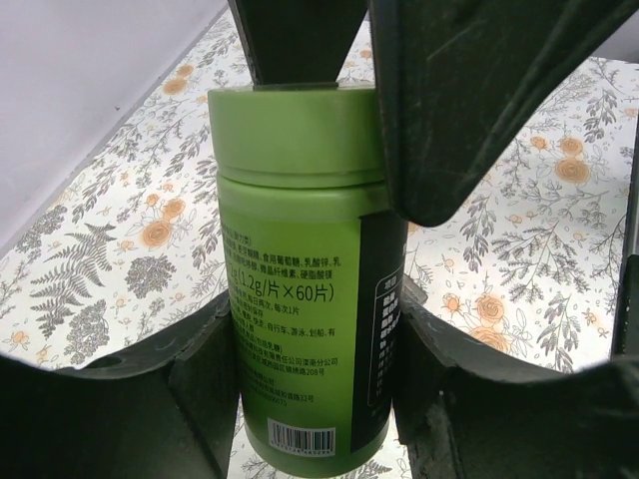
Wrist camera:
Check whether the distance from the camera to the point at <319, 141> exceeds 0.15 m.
nope
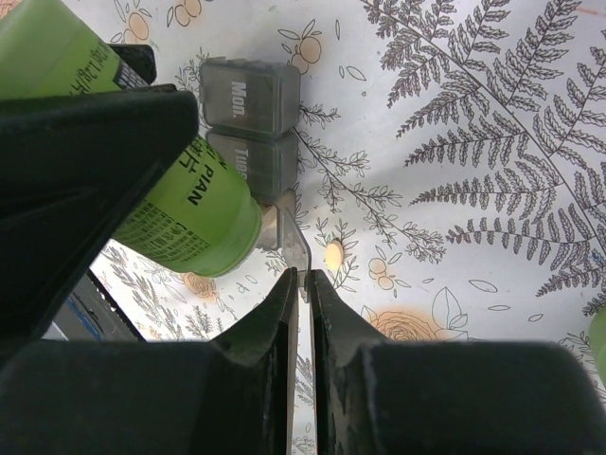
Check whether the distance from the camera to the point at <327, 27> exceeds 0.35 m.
nope
